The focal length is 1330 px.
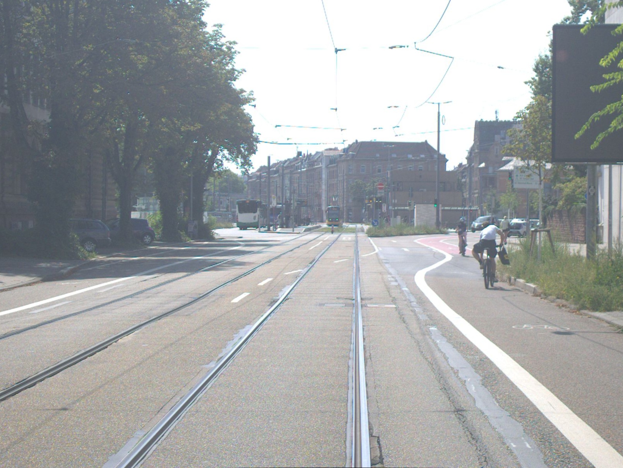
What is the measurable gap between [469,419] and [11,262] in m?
32.4

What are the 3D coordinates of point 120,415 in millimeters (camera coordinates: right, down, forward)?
(-1477, 1398, 10361)

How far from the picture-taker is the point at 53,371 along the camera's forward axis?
43.9 feet

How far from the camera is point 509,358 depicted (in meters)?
14.8

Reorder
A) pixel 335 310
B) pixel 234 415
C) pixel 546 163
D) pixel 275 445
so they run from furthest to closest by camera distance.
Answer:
pixel 546 163
pixel 335 310
pixel 234 415
pixel 275 445

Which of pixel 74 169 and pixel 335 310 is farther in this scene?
pixel 74 169

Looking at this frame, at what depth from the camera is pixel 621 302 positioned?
898 inches

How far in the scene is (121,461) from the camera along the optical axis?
8482 mm

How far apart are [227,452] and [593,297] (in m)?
16.2

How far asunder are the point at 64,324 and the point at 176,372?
599 cm

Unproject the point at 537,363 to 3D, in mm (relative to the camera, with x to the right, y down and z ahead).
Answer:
(2424, 1377, 14296)

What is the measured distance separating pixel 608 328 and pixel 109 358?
836 centimetres

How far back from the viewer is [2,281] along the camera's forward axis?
108 feet

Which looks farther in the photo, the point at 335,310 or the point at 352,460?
the point at 335,310

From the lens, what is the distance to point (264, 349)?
1578 centimetres

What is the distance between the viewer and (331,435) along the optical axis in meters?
9.56

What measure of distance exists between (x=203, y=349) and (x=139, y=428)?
5.73 meters

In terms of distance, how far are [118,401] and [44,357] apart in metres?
3.66

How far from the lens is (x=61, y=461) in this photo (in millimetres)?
8519

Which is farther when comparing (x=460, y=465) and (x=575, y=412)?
(x=575, y=412)

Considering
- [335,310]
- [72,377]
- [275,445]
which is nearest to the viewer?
[275,445]

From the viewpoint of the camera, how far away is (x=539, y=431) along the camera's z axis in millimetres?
9678

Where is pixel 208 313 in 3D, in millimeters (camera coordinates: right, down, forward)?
(-1620, 1251, 21079)
